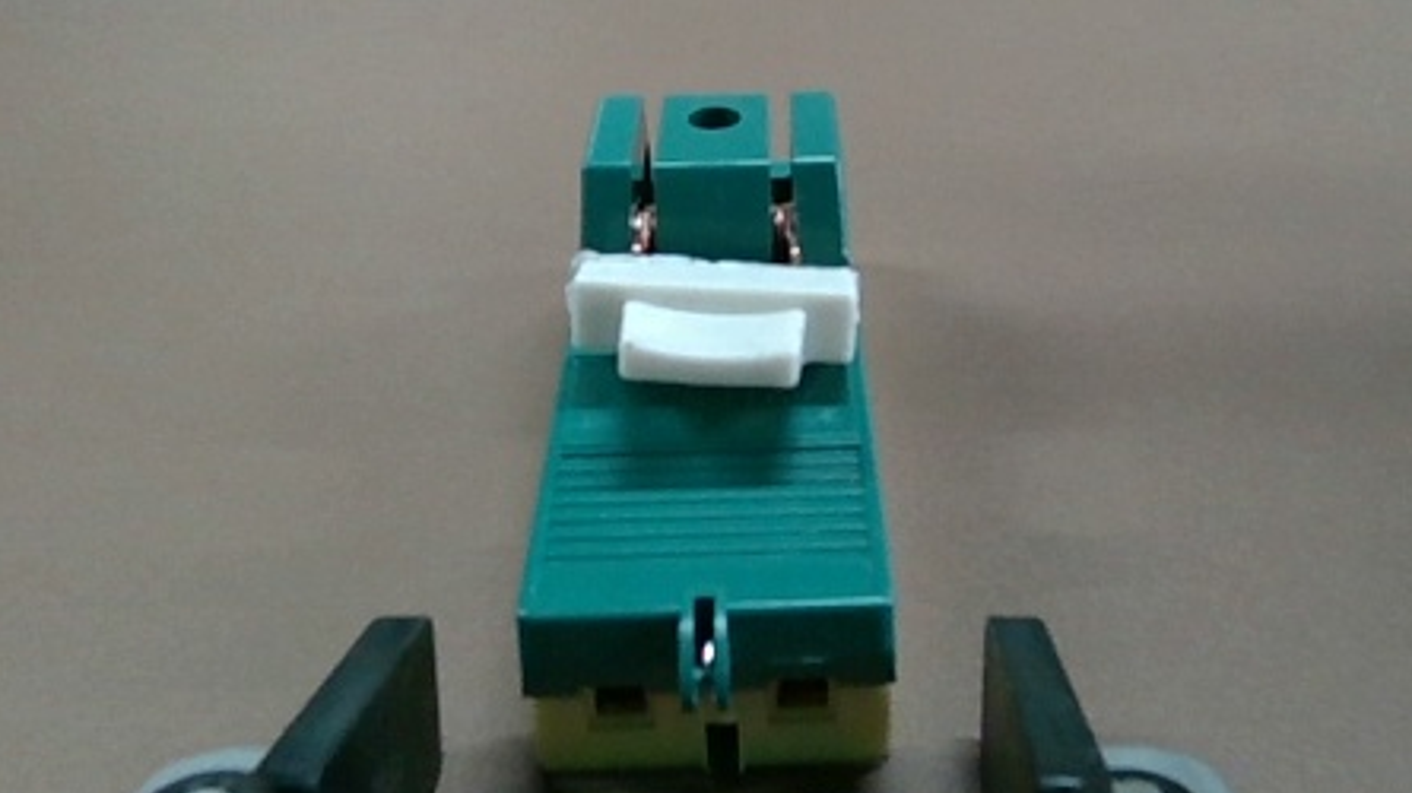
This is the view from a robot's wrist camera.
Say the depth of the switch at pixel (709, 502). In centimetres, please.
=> 15.1 centimetres.
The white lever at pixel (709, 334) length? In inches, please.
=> 1.5 inches.
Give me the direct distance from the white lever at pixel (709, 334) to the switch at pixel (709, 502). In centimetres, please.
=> 2.1 centimetres.
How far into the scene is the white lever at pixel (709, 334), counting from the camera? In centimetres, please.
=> 15.6 centimetres.
